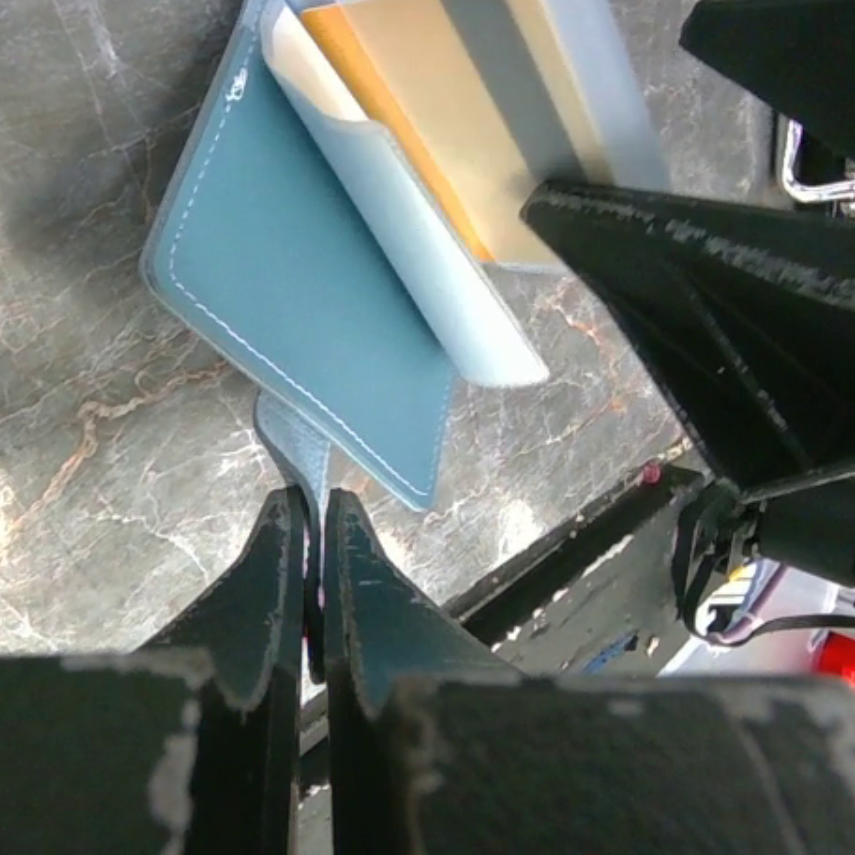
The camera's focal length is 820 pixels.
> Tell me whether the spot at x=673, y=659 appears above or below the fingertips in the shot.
Below
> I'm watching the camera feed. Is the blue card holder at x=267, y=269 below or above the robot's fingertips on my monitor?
Above
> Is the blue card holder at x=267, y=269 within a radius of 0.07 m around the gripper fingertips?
Yes
